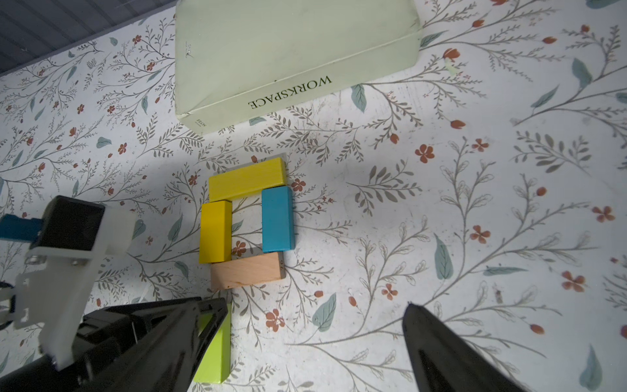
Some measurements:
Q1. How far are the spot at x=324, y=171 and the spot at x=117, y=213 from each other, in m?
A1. around 0.174 metres

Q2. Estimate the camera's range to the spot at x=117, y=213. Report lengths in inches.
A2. around 5.8 inches

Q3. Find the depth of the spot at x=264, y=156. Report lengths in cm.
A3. around 25.9 centimetres

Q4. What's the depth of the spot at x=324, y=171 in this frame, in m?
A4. around 0.235 metres

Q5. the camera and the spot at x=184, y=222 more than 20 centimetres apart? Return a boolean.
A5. true

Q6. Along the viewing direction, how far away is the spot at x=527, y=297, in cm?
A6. around 16.7 centimetres

